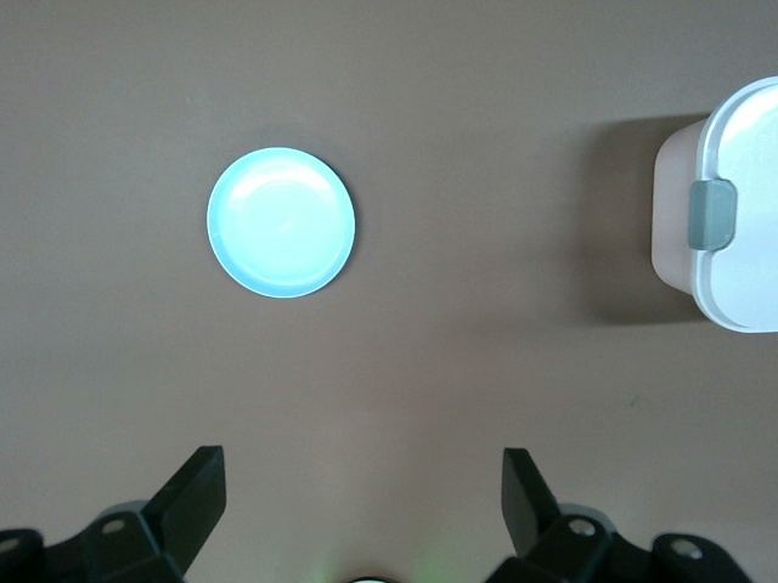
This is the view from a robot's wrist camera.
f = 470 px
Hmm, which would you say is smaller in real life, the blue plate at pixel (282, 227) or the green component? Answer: The green component.
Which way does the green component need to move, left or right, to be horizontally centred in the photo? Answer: Left.
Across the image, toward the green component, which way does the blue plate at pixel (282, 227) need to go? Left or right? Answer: Right.
